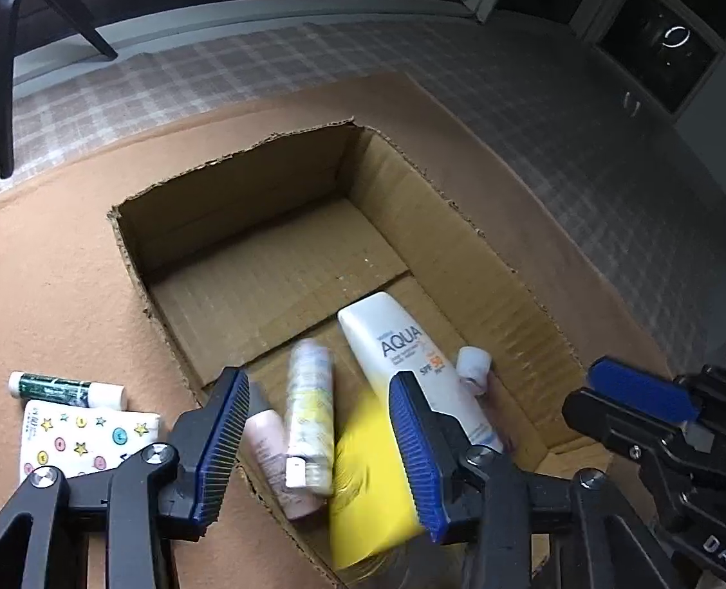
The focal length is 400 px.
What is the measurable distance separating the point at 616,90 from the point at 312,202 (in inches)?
40.89

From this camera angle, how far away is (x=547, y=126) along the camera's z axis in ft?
1.618

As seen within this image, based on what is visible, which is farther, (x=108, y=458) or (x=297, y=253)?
(x=297, y=253)

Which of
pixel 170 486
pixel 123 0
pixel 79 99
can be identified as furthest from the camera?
pixel 123 0

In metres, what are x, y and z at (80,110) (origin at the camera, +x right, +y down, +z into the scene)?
(-0.256, -0.169, 0.265)

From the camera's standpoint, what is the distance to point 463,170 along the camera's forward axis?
14.06 inches

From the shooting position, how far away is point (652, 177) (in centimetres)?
57.6

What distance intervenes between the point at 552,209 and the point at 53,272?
449mm

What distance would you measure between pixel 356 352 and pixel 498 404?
0.106m

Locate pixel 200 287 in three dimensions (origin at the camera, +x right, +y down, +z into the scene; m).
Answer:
(-0.095, -0.004, 0.218)

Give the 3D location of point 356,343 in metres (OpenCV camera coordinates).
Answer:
(-0.003, 0.026, 0.209)

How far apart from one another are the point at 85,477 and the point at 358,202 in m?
0.246

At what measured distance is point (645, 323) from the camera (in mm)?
357

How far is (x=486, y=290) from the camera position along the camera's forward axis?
0.768 feet

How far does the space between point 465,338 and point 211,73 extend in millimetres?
343

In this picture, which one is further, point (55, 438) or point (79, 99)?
point (79, 99)

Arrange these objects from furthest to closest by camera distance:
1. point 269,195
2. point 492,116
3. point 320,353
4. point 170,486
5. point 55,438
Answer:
point 492,116, point 269,195, point 320,353, point 55,438, point 170,486

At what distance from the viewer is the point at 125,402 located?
0.175m

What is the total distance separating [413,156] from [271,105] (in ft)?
0.455

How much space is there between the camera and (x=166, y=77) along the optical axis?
31.5cm

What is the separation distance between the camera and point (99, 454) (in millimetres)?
140

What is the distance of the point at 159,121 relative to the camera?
0.925 feet

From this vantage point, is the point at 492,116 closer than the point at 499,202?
No
